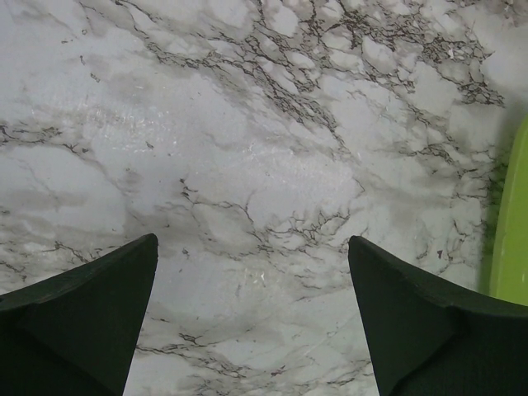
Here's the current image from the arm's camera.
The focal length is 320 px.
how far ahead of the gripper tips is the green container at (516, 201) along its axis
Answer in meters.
about 0.120 meters
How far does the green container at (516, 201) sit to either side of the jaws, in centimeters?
right 25.1 centimeters
